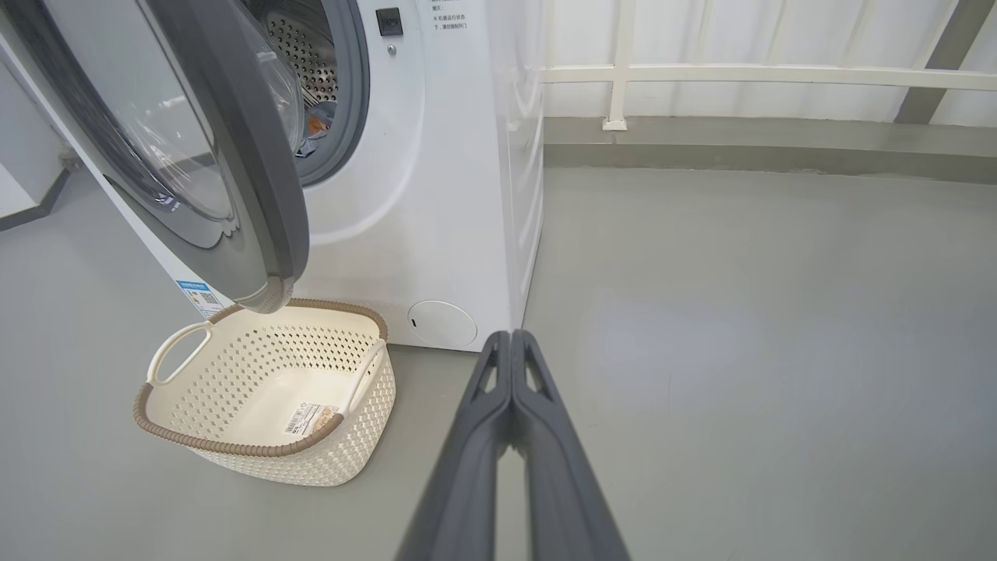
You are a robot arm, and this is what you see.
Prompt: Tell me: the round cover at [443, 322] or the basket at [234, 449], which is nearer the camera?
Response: The basket.

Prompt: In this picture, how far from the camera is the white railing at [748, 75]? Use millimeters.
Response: About 1003 mm.

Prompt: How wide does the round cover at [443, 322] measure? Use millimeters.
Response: About 103 mm.

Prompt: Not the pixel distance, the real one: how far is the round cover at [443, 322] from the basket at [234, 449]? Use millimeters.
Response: About 279 mm.

